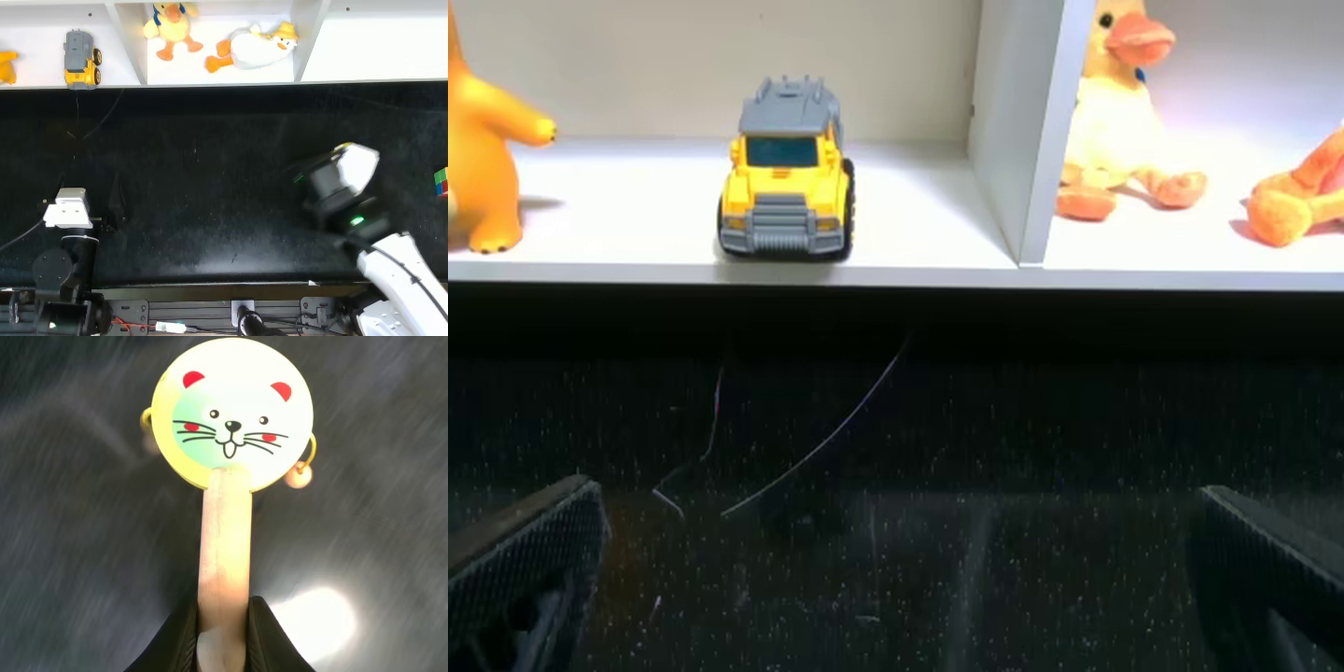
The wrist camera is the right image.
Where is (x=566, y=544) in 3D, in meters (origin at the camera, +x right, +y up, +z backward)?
(-0.048, -0.030, -0.085)

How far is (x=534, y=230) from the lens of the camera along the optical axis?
311 mm

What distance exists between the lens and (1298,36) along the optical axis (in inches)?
16.55

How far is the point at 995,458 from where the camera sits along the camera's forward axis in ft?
1.08

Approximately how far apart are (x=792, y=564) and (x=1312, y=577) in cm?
22.3

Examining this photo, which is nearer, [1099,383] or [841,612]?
[841,612]

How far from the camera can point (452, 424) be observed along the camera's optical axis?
0.32 meters

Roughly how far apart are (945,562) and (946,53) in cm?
34.1

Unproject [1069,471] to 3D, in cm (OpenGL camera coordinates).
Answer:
(9.0, -7.1, -32.4)

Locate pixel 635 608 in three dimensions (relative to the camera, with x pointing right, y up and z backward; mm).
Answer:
(-106, -112, -239)

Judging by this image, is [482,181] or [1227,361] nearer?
[482,181]

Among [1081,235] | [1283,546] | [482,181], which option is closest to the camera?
[1283,546]

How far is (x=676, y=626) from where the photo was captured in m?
0.23

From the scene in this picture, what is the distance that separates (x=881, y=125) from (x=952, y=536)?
30.8 centimetres

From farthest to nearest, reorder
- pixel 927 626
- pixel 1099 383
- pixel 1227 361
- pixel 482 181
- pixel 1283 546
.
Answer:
pixel 1227 361 > pixel 1099 383 > pixel 482 181 > pixel 927 626 > pixel 1283 546

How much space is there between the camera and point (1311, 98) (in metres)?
0.44

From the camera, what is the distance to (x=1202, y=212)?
0.37 metres

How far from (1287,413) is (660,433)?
37.0 centimetres

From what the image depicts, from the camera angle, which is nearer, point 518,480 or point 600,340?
point 518,480

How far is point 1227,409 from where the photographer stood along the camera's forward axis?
0.38 meters

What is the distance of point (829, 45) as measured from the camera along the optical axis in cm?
42.3

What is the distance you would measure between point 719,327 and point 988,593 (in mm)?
255

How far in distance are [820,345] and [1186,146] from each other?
0.30 m
